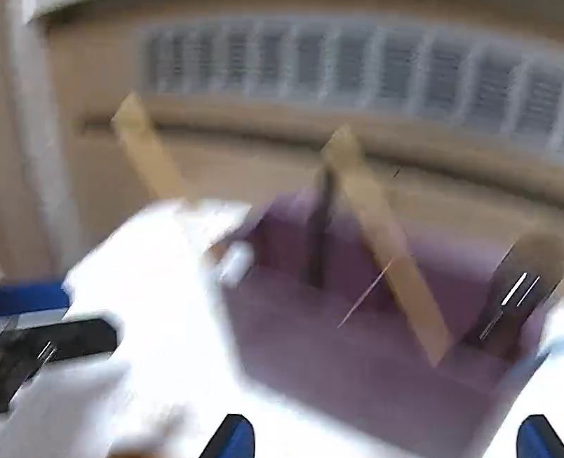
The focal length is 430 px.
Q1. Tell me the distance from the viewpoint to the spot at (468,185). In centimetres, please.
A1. 33.2 cm.

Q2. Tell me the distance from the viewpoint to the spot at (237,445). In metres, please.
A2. 0.099 m.

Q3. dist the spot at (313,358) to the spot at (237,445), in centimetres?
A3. 13.0 cm.

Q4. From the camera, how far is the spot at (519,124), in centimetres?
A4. 28.0 cm.

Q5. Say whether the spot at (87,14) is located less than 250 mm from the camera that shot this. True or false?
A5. False.

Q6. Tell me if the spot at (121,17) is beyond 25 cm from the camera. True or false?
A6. True.

